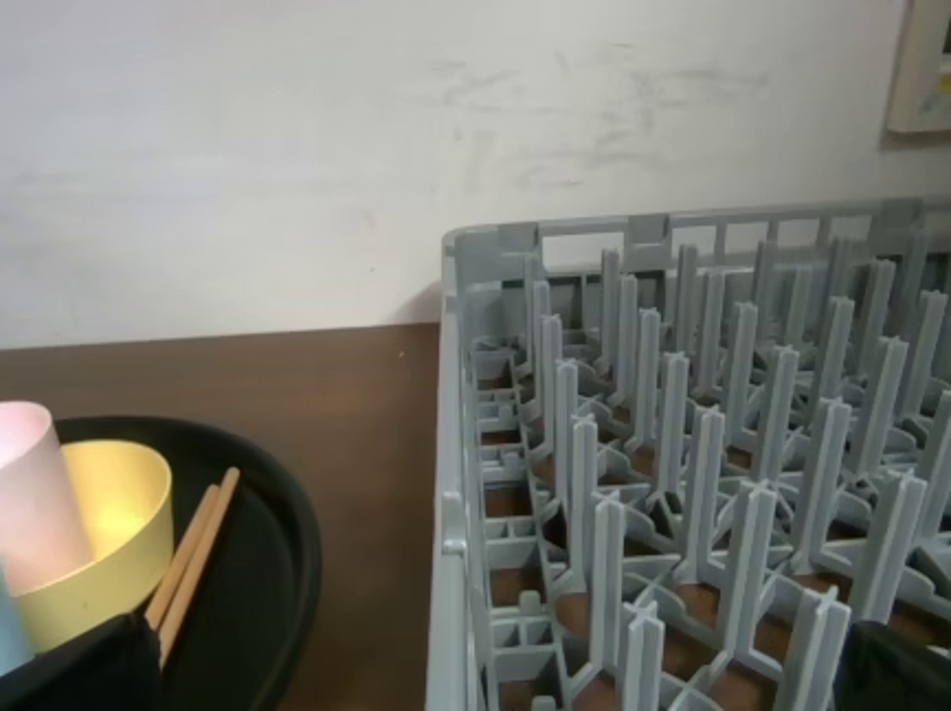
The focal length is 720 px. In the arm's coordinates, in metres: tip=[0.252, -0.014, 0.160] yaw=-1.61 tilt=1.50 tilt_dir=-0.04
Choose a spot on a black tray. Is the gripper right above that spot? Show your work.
Black tray: pixel (244, 633)
Where the gripper would land: below the picture
Offset right in the picture ~ -0.122 m
Offset up in the picture ~ 0.161 m
Picture right, in the arm's axes = (cos(yaw), sin(yaw)) = (cos(-1.61), sin(-1.61)) = (-0.039, -0.999)
Picture up, in the arm's axes = (-sin(yaw), cos(yaw)) = (0.999, -0.039)
Move = offset right * picture right + offset up * picture up = -0.122 * (-0.039, -0.999) + 0.161 * (0.999, -0.039) = (0.166, 0.116) m
Target = tip + move = (0.252, -0.014) + (0.166, 0.116) = (0.418, 0.102) m
Distance to move = sqrt(0.166**2 + 0.116**2) = 0.203 m
Lined up (within 0.02 m)? 0.203 >= 0.02, so no
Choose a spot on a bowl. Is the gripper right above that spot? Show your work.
Bowl: pixel (121, 481)
Where the gripper would land: below the picture
Offset right in the picture ~ -0.202 m
Offset up in the picture ~ 0.234 m
Picture right, in the arm's axes = (cos(yaw), sin(yaw)) = (cos(-1.61), sin(-1.61)) = (-0.039, -0.999)
Picture up, in the arm's axes = (-sin(yaw), cos(yaw)) = (0.999, -0.039)
Move = offset right * picture right + offset up * picture up = -0.202 * (-0.039, -0.999) + 0.234 * (0.999, -0.039) = (0.242, 0.193) m
Target = tip + move = (0.252, -0.014) + (0.242, 0.193) = (0.494, 0.179) m
Distance to move = sqrt(0.242**2 + 0.193**2) = 0.310 m
Lined up (within 0.02 m)? 0.310 >= 0.02, so no
